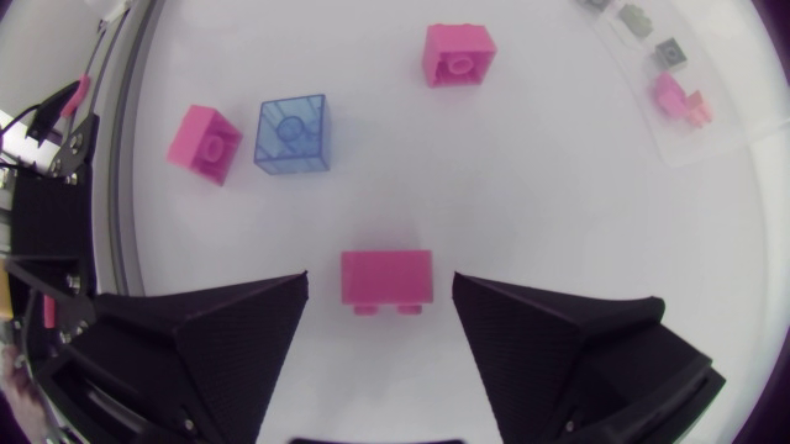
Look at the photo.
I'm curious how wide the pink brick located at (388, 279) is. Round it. Roughly 2 centimeters.
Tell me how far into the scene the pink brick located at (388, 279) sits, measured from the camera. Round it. Roughly 9 centimeters.
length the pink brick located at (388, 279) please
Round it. Roughly 3 centimeters.
